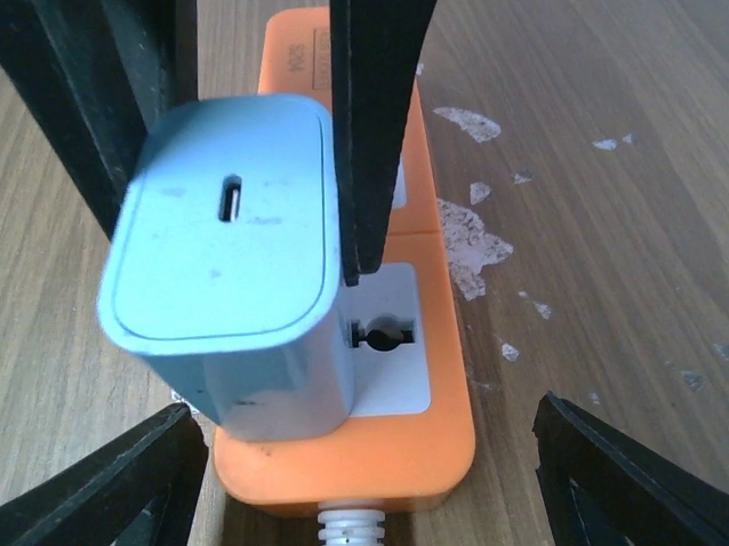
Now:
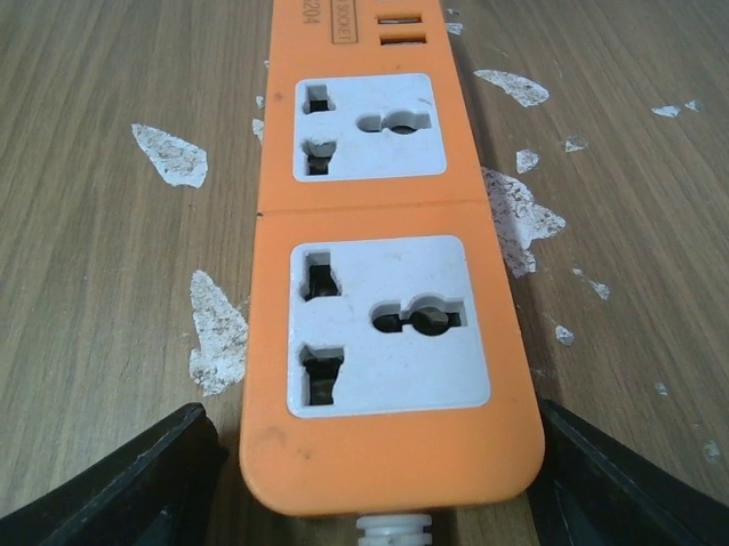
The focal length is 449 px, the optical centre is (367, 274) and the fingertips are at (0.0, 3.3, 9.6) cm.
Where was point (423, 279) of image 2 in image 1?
[378, 301]
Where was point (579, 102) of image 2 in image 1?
[528, 136]
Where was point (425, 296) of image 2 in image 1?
[381, 316]
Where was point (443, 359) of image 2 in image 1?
[392, 371]
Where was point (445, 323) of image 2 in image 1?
[400, 340]
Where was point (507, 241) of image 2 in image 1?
[460, 267]
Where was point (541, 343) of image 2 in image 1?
[488, 359]
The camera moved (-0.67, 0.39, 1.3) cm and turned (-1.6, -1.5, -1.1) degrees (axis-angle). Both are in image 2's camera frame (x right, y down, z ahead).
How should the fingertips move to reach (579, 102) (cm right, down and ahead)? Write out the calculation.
In image 1: (528, 136)
Lens distortion: small
Corrected for the turn = (528, 136) rotated by (1.6, 1.5, 1.1) degrees = (546, 124)
Parallax in x = 546 - 579 = -33 px
Pixels from centre = 546 - 367 = 179 px
Depth = (focal length × move right - pixels from centre × move ahead) / parallax = (449 × (-0.67) - 179 × 1.3) / (-33) = (-300.83 - 232.7) / (-33) = -533.53 / (-33) = 16.2 cm
Right of the camera ≈ 7.8 cm
Down from the camera ≈ -6.3 cm
From the fingertips = (right, down, depth) - fingertips = (7.8, -6.3, 16.2) - (0.0, 3.3, 9.6) = (7.8, -9.6, 6.6) cm
If I closed now, would that point be between the fingertips? no
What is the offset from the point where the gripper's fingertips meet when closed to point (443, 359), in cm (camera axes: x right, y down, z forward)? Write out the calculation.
In image 1: (392, 371)
Lens distortion: small
Corrected for the turn = (392, 371) rotated by (1.6, 1.5, 1.1) degrees = (402, 359)
Parallax in x = 402 - 443 = -41 px
Pixels from centre = 402 - 367 = 35 px
Depth = (focal length × move right - pixels from centre × move ahead) / parallax = (449 × (-0.67) - 35 × 1.3) / (-41) = (-300.83 - 45.5) / (-41) = -346.33 / (-41) = 8.4 cm
Right of the camera = (x - centre x) × depth / focal length = (443 - 367) × 8.4 / 449 = 1.4 cm
Down from the camera = (y - centre y) × depth / focal length = (359 - 274) × 8.4 / 449 = 1.6 cm
From the fingertips = (right, down, depth) - fingertips = (1.4, 1.6, 8.4) - (0.0, 3.3, 9.6) = (1.4, -1.7, -1.2) cm
If I closed now, would that point be between the fingertips? no
